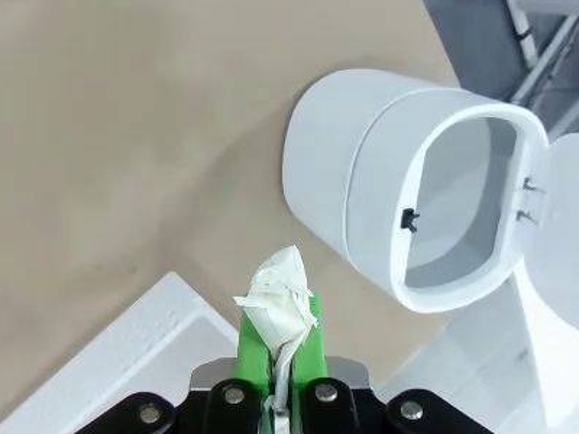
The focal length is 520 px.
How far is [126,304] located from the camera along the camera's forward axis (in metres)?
0.372

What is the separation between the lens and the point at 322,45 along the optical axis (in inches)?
14.25

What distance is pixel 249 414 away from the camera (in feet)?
0.310

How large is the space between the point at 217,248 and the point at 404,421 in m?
0.306

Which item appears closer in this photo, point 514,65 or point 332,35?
point 332,35

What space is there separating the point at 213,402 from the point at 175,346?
0.240 metres

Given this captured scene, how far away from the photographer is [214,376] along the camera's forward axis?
11.8 cm

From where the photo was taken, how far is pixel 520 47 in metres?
1.686

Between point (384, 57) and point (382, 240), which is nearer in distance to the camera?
point (382, 240)

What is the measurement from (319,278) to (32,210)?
0.781 feet

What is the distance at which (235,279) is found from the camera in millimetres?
406

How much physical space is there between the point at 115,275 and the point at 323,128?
178 mm

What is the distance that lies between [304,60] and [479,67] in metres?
1.477

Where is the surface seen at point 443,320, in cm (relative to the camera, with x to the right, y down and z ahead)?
(16.8, 11.5, 55.4)

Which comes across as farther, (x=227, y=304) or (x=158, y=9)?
(x=227, y=304)

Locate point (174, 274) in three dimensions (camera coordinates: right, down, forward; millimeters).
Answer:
(-83, 42, 373)

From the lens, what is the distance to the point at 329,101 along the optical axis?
13.33 inches

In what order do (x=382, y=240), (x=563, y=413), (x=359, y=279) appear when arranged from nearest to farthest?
(x=382, y=240), (x=359, y=279), (x=563, y=413)

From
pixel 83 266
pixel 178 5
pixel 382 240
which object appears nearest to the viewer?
pixel 382 240

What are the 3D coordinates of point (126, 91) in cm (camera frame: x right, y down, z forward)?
(-10.3, -7.8, 31.5)

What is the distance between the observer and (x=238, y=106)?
352 mm

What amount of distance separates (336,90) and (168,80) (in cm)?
11.1

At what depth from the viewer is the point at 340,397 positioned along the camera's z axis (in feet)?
0.326
